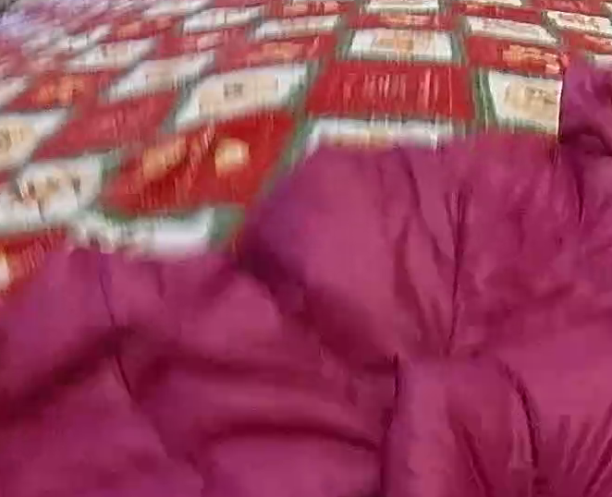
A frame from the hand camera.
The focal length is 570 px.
Input: Compared with the surface at (x=159, y=417), is the surface at (x=419, y=157) closer to the camera?
(1) Yes (2) No
Output: 2
Input: Find the depth of the surface at (x=287, y=163).
(1) 183 mm (2) 280 mm
Output: 2
Input: For this photo, is the surface at (x=336, y=436) or the surface at (x=538, y=238) closer to the camera?
(1) the surface at (x=538, y=238) (2) the surface at (x=336, y=436)
Output: 2
Input: Could you tell me how far apart the surface at (x=159, y=417) and the surface at (x=336, y=436) really are?
(1) 46 mm (2) 177 mm (3) 350 mm (4) 90 mm
Output: 1
